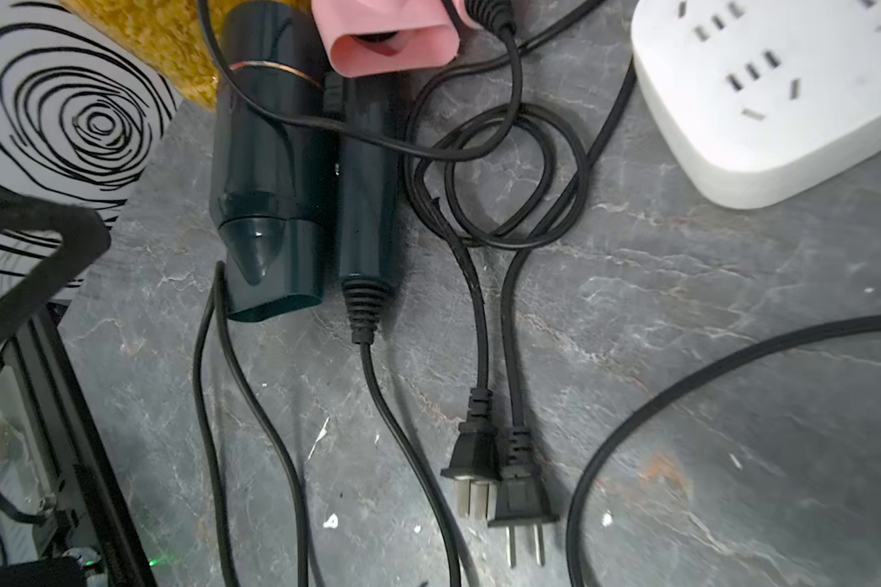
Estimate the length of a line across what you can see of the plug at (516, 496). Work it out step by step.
Actual size ≈ 2.2 cm
Edge pixels: (497, 492), (550, 504)
Size in pixels = √((550 - 497)² + (504 - 492)²) = 54 px
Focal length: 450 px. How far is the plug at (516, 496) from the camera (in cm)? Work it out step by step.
Distance = focal length × actual size / size in pixels = 450 × 2.2 / 54 = 18.3 cm
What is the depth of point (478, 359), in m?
0.21
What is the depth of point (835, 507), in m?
0.15
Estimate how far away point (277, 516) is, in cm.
26.2
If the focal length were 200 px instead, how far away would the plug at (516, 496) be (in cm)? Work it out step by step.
Distance = focal length × actual size / size in pixels = 200 × 2.2 / 54 = 8.1 cm
